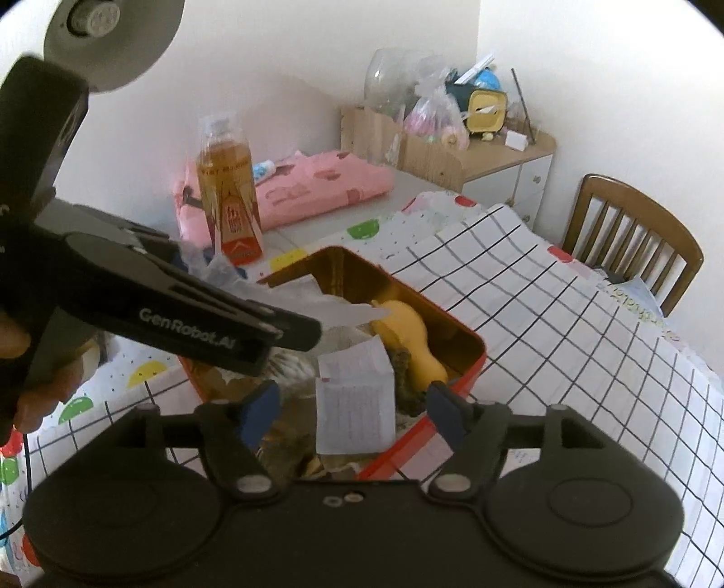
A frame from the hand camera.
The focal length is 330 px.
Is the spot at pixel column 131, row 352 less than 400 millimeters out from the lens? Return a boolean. True
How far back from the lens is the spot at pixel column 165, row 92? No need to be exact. The spot at pixel column 165, row 92 sits 445 millimeters from the camera.
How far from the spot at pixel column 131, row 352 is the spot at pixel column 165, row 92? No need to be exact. Taking depth into account, the spot at pixel column 165, row 92 and the spot at pixel column 131, row 352 are 468 millimeters apart.
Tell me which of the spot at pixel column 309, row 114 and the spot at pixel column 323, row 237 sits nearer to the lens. Between the spot at pixel column 309, row 114 and the spot at pixel column 323, row 237, the one more in the foreground is the spot at pixel column 323, row 237.
